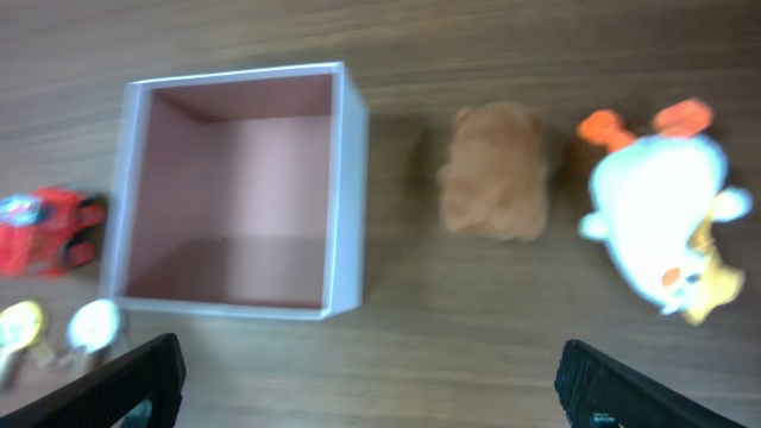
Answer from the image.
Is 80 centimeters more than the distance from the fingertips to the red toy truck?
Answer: yes
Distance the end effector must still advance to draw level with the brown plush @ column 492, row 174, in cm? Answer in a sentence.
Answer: Ignoring sideways offset, the brown plush @ column 492, row 174 is ahead of the fingertips along the gripper's pointing direction by 18.3 centimeters.
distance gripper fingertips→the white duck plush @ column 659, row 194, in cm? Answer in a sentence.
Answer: Measured at the fingertips, my distance to the white duck plush @ column 659, row 194 is 26.1 centimeters.
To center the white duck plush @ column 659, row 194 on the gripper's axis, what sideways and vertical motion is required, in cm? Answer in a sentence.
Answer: The sideways and vertical offset from the gripper's axis to the white duck plush @ column 659, row 194 is 19.3 centimeters to the right and 2.7 centimeters down.
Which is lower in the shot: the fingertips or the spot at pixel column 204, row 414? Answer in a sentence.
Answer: The spot at pixel column 204, row 414 is lower in the shot.
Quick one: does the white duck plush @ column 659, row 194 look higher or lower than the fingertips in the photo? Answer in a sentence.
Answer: In the photo, the white duck plush @ column 659, row 194 appears higher than the fingertips.
